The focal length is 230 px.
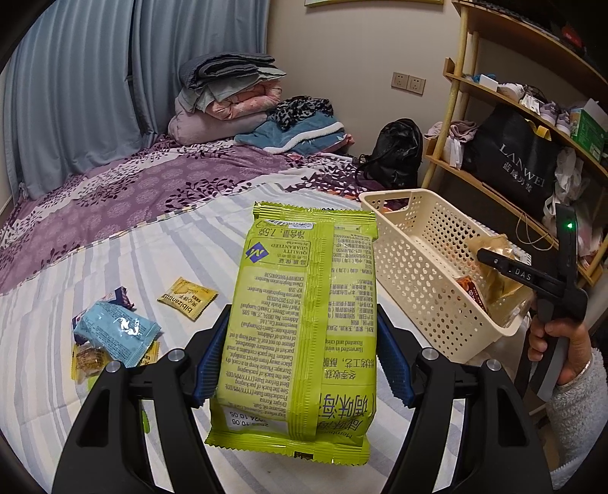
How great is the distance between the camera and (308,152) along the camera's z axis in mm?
1101

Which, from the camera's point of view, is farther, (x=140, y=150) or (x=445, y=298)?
(x=140, y=150)

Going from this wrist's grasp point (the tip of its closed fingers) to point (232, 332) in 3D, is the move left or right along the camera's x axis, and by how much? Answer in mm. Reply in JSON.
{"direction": "left", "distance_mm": 29}

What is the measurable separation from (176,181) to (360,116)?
97.2cm

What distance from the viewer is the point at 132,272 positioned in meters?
0.335

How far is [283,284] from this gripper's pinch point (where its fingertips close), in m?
0.035

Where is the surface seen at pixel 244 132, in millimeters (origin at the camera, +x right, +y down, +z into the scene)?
(-331, -683, 1224)

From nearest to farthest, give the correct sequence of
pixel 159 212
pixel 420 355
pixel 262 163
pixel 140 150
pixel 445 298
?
pixel 420 355 < pixel 445 298 < pixel 159 212 < pixel 262 163 < pixel 140 150

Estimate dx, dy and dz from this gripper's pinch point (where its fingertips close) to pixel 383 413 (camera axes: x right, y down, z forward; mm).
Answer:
(86, 137, 59)

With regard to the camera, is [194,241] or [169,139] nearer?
[194,241]

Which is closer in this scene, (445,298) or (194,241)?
(445,298)

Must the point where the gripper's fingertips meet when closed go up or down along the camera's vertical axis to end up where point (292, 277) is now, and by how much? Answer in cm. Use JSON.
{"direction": "up", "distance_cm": 2.2}

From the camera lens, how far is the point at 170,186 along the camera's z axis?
753mm

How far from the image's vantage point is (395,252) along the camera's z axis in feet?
0.955

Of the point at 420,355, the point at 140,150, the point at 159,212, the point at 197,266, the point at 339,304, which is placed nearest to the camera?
the point at 420,355

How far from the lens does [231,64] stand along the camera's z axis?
2.945 ft

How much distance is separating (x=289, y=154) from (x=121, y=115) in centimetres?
101.8

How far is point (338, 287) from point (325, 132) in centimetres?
123.2

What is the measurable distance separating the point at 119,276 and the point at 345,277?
16.17 inches

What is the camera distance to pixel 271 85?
1.128m

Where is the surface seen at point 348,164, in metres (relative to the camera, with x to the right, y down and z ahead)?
(0.224, -0.403, 1.044)

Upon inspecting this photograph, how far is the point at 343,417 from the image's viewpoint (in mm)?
74

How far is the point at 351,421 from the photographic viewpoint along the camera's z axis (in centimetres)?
7.4

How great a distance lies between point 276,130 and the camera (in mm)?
1162

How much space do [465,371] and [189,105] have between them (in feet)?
4.708

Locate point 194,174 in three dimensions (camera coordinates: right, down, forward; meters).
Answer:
(-0.433, -0.304, 0.843)

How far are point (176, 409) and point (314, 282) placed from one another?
0.075 metres
